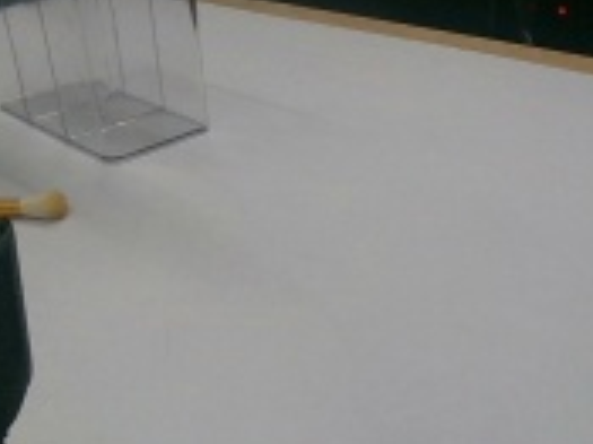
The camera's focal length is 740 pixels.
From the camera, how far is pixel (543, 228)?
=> Somewhere near 27.1cm.
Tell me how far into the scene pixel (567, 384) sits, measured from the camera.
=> About 19.7cm.
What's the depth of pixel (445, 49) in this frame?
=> It's roughly 48.7cm from the lens.
